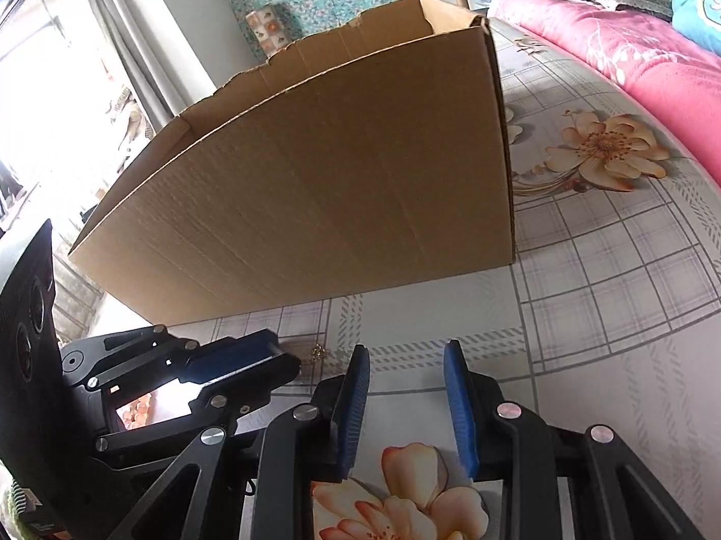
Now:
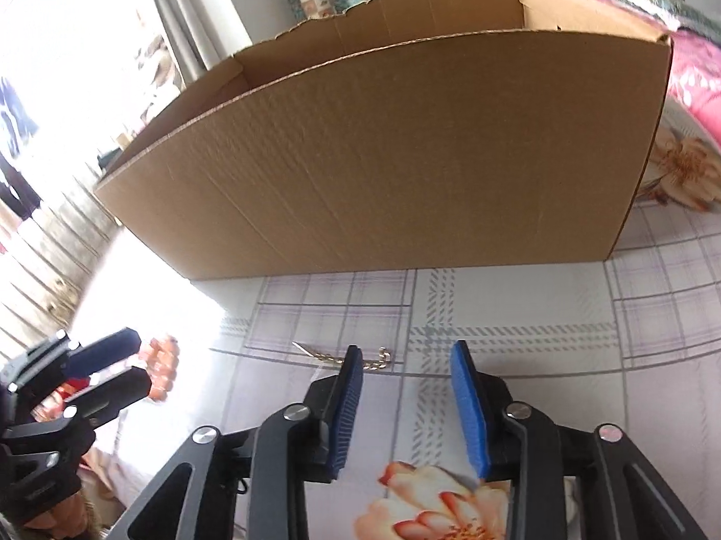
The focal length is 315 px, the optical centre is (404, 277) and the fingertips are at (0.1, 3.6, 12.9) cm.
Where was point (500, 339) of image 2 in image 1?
[402, 356]
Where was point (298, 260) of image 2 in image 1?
[237, 302]
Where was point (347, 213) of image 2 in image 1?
[251, 259]
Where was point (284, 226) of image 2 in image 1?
[212, 275]
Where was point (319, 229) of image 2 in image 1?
[238, 274]
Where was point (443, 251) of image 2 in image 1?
[346, 279]
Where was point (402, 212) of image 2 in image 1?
[292, 251]
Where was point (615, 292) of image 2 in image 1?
[523, 295]
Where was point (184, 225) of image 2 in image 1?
[142, 281]
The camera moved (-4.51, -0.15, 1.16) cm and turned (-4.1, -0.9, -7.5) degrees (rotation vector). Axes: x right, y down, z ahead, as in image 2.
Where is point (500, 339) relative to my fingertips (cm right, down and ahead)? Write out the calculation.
In image 1: (402, 356)
Lens distortion: small
Without the rotation = (402, 356) rotated by (4.1, 0.9, 7.5) degrees = (398, 332)
Shift in x = 398 − 500 = -102 px
Pixels from centre = 398 − 404 = -6 px
Depth = (focal length × move right − pixels from centre × move ahead) / shift = (315 × (-4.51) − (-6) × 1.16) / (-102) = (-1420.65 − (-6.96)) / (-102) = -1413.69 / (-102) = 13.9 cm
Right of the camera ≈ 4.4 cm
Down from the camera ≈ 2.8 cm
Offset = (right, down, depth) − fingertips = (4.4, 2.8, 13.9) − (0.1, 3.6, 12.9) = (4.3, -0.8, 1.0) cm
Between the fingers? maybe
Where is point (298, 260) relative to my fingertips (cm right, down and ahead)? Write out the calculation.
In image 1: (237, 302)
Lens distortion: too large to triangulate
Depth by eye ≈ 16.6 cm
Right of the camera ≈ -5.8 cm
Down from the camera ≈ -0.9 cm
Offset = (right, down, depth) − fingertips = (-5.8, -0.9, 16.6) − (0.1, 3.6, 12.9) = (-5.9, -4.5, 3.7) cm
Between the fingers? no
